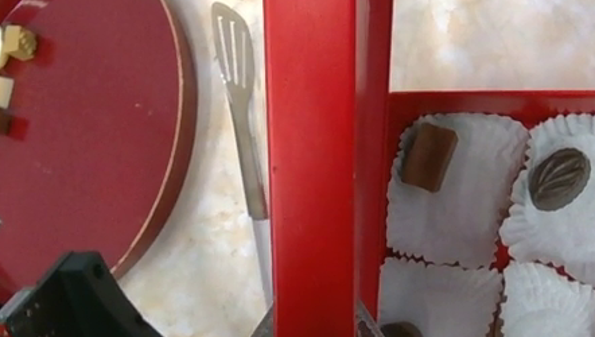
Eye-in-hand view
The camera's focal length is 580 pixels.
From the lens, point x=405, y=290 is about 13 inches away.
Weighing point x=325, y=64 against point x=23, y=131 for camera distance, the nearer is point x=325, y=64.
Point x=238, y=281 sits 15 inches from the camera.
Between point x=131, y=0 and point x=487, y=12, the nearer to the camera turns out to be point x=487, y=12.
